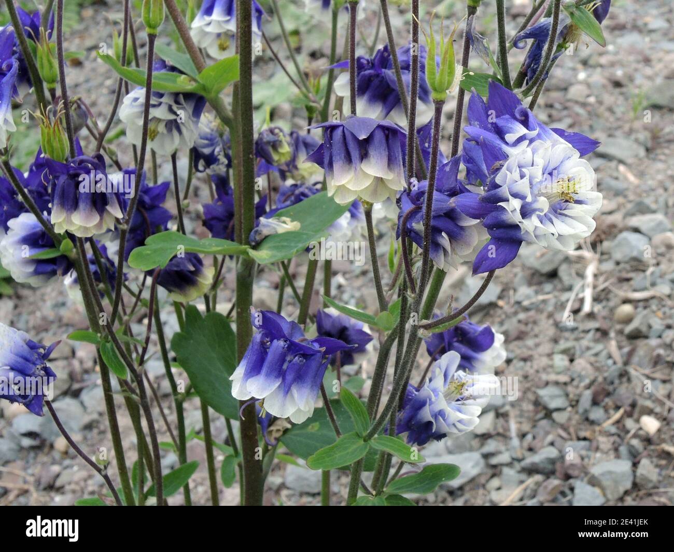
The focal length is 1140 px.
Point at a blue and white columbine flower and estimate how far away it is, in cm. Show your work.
Pixel: (525, 179)
Edge pixels: (490, 81), (549, 248)
Span in the image = √((549 - 490)² + (248 - 81)²) = 177 px
Actual span ≈ 5.4 cm
Depth = focal length · actual span / span in the image = 1140 · 5.4 / 177 = 34.8 cm
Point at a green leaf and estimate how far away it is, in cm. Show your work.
Pixel: (176, 246)
Edge pixels: (128, 256), (246, 246)
Span in the image = √((246 - 128)² + (256 - 246)²) = 118 px
Actual span ≈ 4.3 cm
Depth = focal length · actual span / span in the image = 1140 · 4.3 / 118 = 41.5 cm
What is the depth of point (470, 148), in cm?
36.0
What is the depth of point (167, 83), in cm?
43.4
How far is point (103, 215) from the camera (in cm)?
41.9
